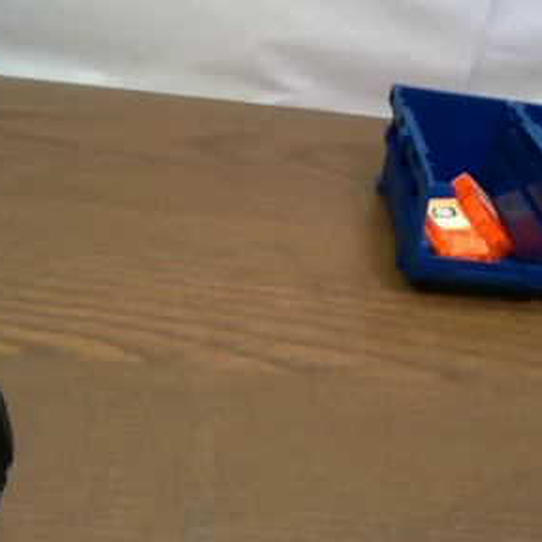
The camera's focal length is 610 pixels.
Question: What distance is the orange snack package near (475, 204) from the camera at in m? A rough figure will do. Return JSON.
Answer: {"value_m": 0.44}

